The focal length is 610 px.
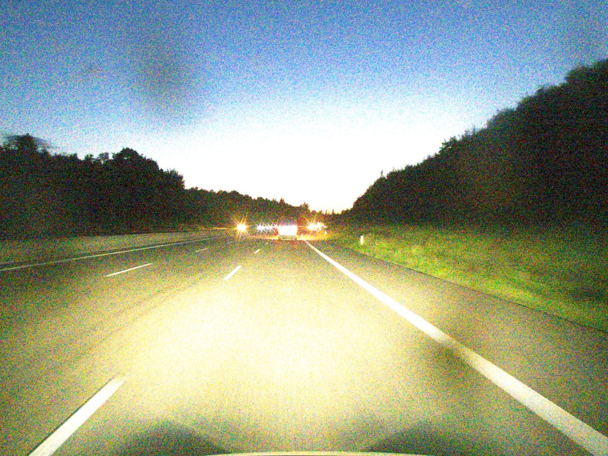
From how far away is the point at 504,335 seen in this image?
8.94 metres

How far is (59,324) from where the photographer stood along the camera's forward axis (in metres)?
9.21

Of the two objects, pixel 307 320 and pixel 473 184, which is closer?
pixel 307 320

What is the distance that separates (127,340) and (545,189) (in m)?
26.9

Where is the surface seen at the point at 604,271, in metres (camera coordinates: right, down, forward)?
(7.97, 1.09, 16.46)

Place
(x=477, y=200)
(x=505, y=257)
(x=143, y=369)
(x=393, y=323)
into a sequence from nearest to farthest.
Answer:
(x=143, y=369), (x=393, y=323), (x=505, y=257), (x=477, y=200)

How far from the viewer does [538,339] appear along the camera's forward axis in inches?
341

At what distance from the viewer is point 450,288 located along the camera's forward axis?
16.0 m

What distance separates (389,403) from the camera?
5.40 m

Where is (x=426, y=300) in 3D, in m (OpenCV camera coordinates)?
(2.64, 1.49, 13.29)

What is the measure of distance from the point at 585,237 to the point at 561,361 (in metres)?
13.1

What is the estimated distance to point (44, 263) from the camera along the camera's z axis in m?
22.7

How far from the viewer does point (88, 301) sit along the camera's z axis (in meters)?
11.9

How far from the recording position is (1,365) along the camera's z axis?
6.41 m

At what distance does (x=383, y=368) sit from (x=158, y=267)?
52.0 ft

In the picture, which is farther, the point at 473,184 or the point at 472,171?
the point at 472,171

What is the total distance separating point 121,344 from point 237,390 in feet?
8.36

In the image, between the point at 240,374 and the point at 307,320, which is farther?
the point at 307,320

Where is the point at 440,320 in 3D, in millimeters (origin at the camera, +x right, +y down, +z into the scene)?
(2285, 1475, 10309)

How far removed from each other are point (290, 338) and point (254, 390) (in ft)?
8.63

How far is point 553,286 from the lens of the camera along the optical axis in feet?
50.8

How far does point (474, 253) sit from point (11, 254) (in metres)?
18.9

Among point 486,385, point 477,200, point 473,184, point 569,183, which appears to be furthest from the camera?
point 473,184
